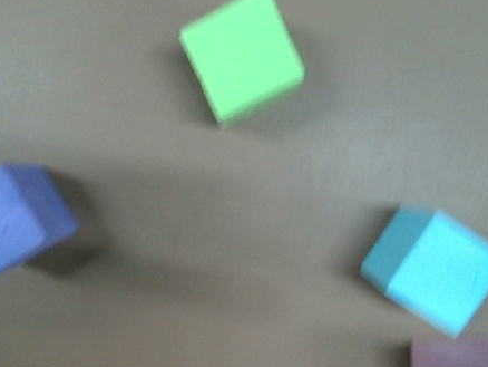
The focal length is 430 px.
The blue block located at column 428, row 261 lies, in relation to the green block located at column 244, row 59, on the right side of it in the image.
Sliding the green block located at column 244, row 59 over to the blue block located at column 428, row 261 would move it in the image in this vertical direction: down.
